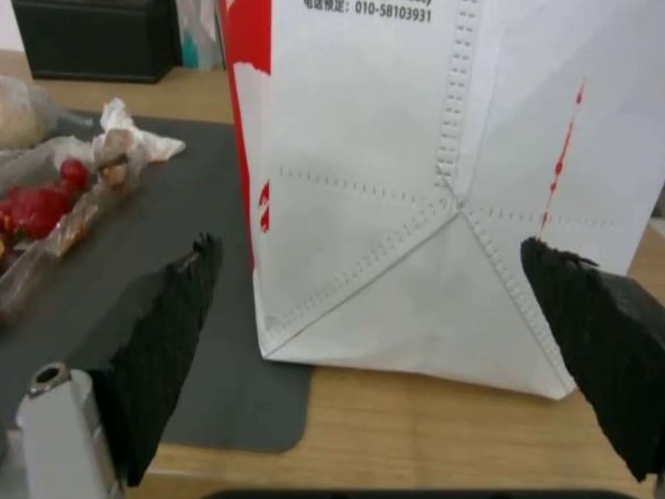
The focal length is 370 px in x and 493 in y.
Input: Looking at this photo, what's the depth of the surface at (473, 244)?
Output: 7.3 inches.
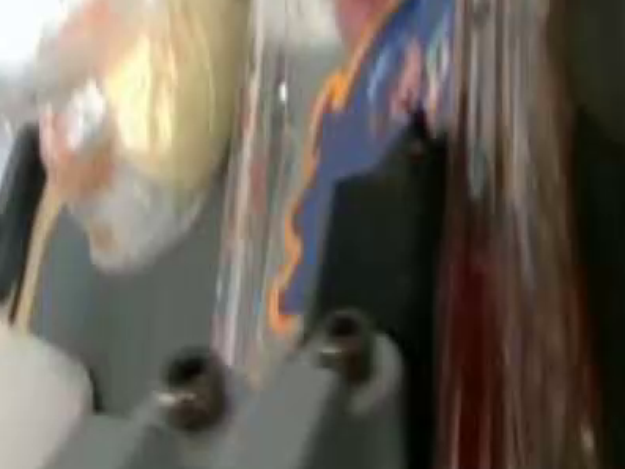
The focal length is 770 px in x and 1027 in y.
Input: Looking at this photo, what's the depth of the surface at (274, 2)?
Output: 7.7 inches.
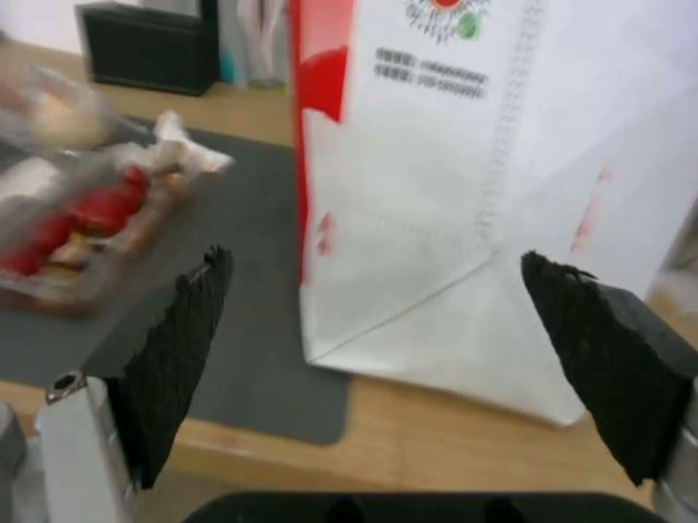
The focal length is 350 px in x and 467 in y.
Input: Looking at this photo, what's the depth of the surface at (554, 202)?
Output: 7.5 inches.
